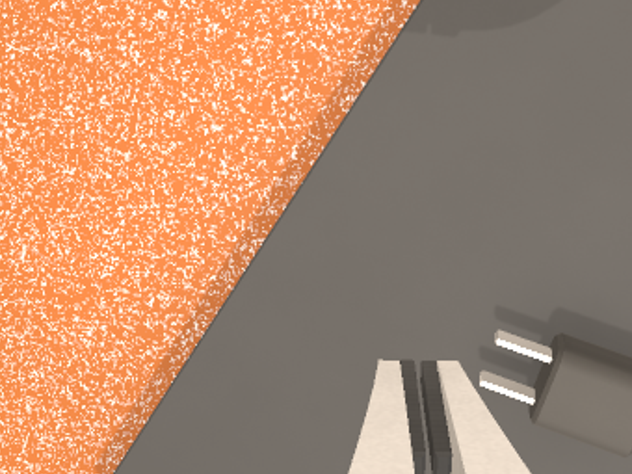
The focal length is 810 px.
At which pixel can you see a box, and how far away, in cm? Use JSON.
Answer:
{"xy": [588, 210], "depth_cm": 20.7}

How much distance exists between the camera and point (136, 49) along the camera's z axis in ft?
0.82

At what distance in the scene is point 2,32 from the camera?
0.26 metres

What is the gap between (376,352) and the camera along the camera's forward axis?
0.23 meters

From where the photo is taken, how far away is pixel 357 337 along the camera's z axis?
23.2cm

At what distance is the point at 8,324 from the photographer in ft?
0.95

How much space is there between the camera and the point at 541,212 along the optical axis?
21.0 cm

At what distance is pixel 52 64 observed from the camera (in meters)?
0.26

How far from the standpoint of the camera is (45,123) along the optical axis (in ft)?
0.87

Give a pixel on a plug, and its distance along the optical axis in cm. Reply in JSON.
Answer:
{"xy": [584, 391], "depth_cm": 20.4}
